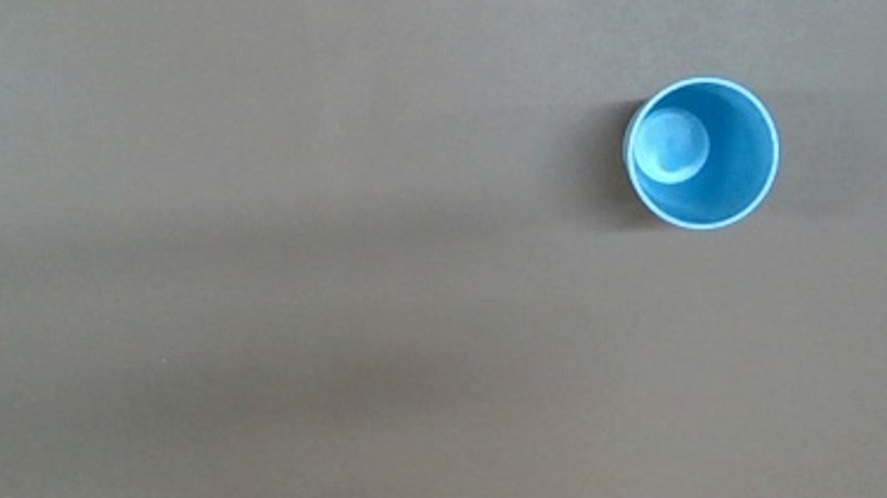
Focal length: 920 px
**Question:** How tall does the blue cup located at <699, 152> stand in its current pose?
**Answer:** 0.072 metres

